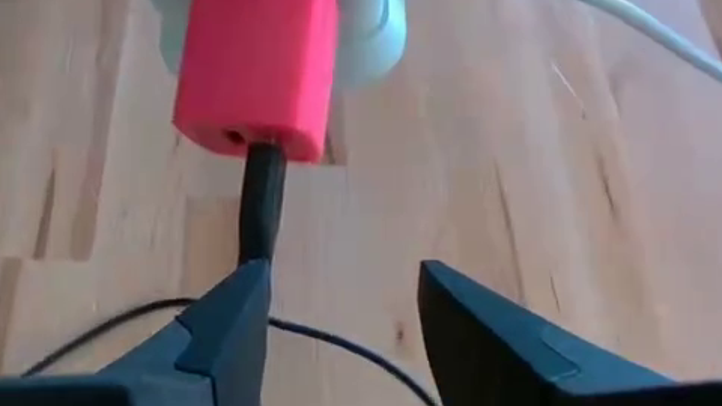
The vertical component of the small red-pink plug at (256, 56)'s offset from the gripper axis, in the wrist image, is 47 millimetres up.
To line the gripper up with the small red-pink plug at (256, 56), it needs to move 22 millimetres left.
Ignoring sideways offset, the small red-pink plug at (256, 56) is ahead of the fingertips along the tool axis by 15 millimetres.
